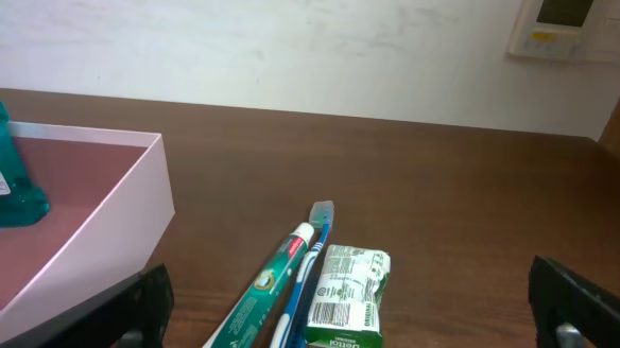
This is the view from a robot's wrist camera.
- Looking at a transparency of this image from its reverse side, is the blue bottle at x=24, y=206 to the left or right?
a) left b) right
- b) right
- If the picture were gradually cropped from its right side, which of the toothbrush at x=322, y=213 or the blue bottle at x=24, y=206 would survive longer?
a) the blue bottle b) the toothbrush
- a) the blue bottle
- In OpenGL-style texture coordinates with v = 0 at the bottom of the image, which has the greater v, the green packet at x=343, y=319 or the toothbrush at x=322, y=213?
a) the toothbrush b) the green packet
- a) the toothbrush
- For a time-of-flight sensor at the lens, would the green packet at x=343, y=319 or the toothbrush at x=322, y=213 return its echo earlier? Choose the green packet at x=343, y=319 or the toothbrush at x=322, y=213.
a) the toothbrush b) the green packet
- b) the green packet
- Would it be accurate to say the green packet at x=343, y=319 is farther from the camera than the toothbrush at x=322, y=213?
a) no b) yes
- a) no
